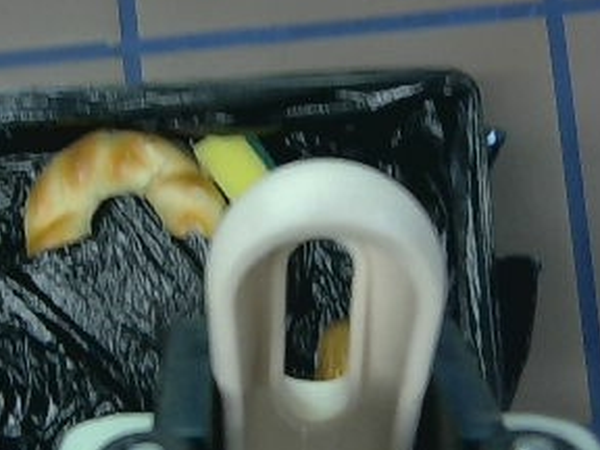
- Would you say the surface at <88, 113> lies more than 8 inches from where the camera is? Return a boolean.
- True
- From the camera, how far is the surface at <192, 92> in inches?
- 18 inches
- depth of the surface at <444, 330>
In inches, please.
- 6 inches
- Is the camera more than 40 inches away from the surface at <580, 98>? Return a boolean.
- False
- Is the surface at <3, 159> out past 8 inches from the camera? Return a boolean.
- True
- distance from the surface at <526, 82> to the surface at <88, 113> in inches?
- 9 inches
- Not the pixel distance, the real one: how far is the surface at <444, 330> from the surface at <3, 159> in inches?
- 15 inches
